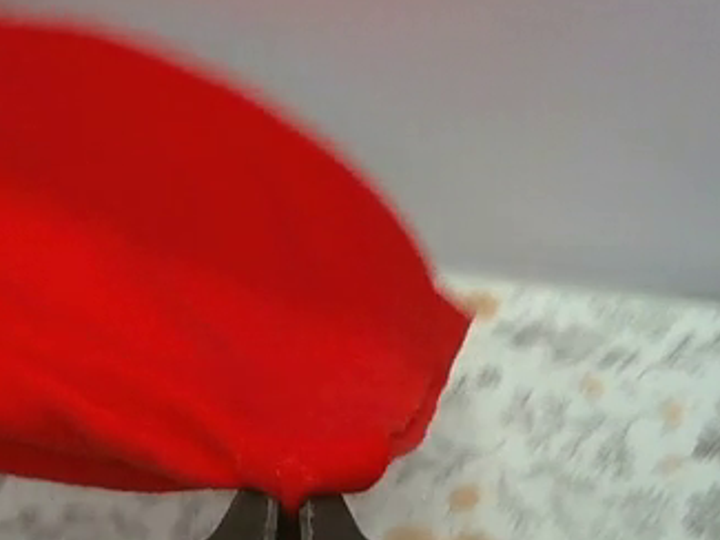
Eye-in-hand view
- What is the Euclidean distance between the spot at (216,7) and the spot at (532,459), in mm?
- roughly 369 millimeters
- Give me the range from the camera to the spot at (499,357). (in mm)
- Somewhere near 661 millimeters.
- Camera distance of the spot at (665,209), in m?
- 0.650 meters or so.
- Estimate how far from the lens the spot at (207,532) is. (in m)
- Maybe 0.567 meters.
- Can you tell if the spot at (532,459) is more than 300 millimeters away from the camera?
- yes
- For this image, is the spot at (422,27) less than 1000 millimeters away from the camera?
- yes
